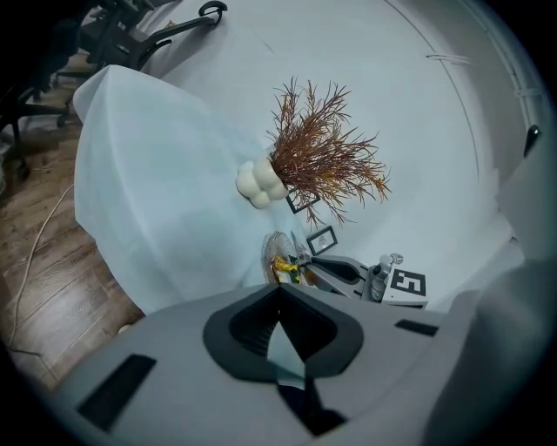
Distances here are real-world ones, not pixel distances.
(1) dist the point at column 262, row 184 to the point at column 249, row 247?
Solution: 11.3cm
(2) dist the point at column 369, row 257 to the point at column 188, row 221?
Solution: 89.3cm
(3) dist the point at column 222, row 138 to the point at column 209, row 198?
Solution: 17.9cm
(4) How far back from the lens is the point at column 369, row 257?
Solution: 69.9cm
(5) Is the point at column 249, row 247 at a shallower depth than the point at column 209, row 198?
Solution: no
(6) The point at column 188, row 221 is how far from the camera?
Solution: 12.5cm
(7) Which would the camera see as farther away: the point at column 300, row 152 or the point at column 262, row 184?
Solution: the point at column 262, row 184
